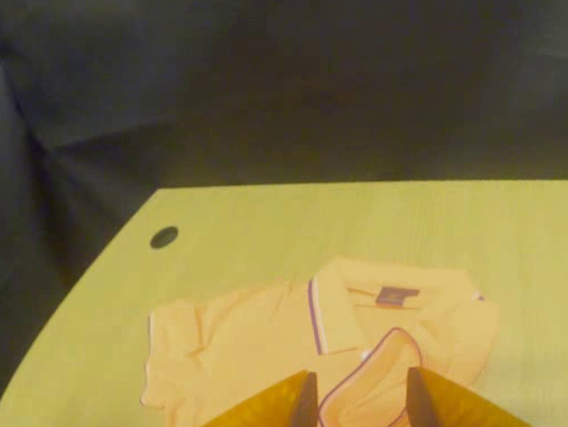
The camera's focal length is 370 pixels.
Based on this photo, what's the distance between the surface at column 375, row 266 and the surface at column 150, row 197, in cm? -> ~47.8 cm
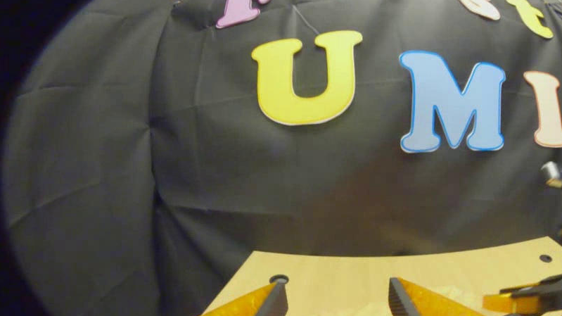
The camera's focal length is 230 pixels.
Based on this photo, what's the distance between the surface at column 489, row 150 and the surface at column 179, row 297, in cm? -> ~137.1 cm
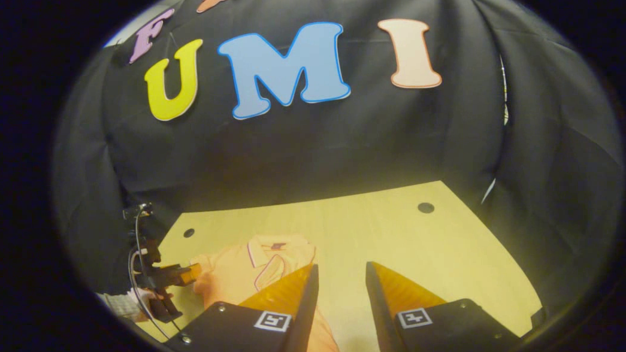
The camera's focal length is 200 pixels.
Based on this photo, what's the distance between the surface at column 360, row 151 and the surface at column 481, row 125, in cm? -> ~44.9 cm
